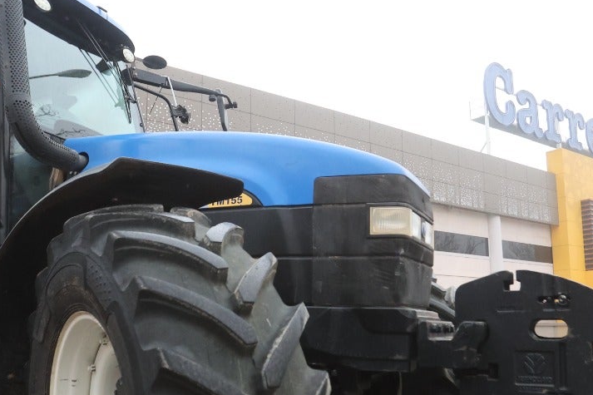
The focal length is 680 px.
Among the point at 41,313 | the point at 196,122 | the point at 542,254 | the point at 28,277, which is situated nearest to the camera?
the point at 41,313

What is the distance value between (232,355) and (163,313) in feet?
0.71

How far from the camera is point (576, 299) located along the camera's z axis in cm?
254

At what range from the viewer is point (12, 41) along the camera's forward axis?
281cm

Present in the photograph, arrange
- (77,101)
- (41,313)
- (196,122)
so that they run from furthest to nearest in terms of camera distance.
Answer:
(196,122) > (77,101) > (41,313)

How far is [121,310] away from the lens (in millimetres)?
1784

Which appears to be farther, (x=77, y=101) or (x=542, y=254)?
(x=542, y=254)

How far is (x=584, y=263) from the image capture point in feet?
114

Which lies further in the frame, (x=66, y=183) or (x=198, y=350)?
(x=66, y=183)

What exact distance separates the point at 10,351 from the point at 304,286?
119 cm

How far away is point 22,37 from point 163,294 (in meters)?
1.65

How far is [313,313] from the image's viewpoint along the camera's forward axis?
102 inches

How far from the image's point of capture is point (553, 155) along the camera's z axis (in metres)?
36.0

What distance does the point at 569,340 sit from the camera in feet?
8.24

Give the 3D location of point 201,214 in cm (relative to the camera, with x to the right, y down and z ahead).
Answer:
(-34, 7, 241)

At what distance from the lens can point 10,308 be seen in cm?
259

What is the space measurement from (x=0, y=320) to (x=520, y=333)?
199cm

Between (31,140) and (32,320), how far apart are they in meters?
0.80

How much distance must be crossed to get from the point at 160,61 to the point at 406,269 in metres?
2.31

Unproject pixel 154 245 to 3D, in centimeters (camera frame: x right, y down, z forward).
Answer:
(-39, 14, 187)

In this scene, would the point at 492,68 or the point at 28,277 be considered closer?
the point at 28,277

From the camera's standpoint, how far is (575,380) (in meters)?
2.49

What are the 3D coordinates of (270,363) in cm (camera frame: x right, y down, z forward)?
(-7, 43, 170)
